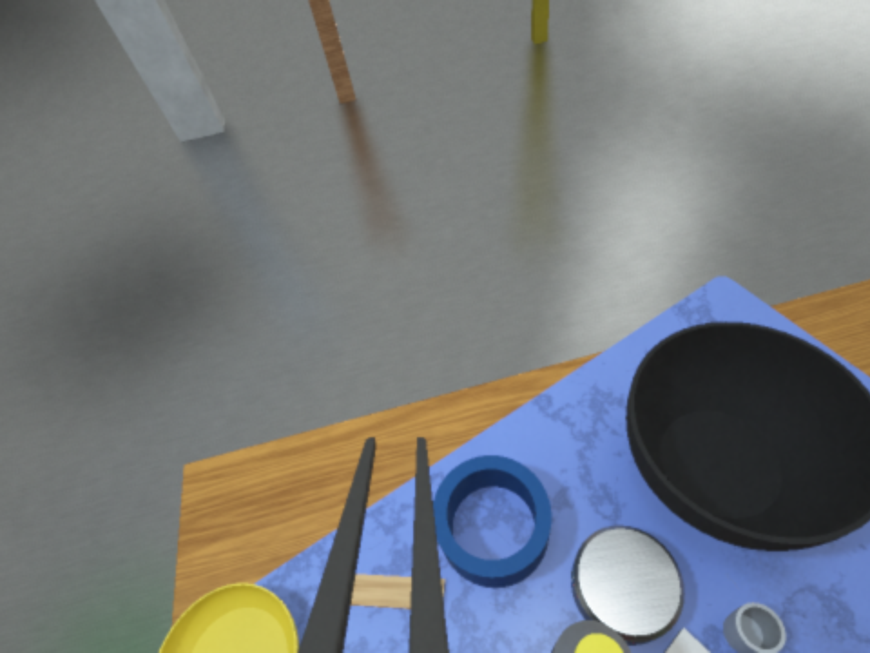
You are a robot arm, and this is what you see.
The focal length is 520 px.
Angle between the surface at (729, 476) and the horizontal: 0 degrees
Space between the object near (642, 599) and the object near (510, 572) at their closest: 2.5 cm
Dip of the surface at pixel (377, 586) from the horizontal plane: 0 degrees
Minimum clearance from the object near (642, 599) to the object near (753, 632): 3.4 cm
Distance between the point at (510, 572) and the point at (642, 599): 10.3 cm
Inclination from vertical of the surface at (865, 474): 9 degrees
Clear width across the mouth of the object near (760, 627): 2.7 cm
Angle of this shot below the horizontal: 53 degrees
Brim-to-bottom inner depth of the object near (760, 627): 3.2 cm
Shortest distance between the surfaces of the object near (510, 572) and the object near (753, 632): 14.4 cm
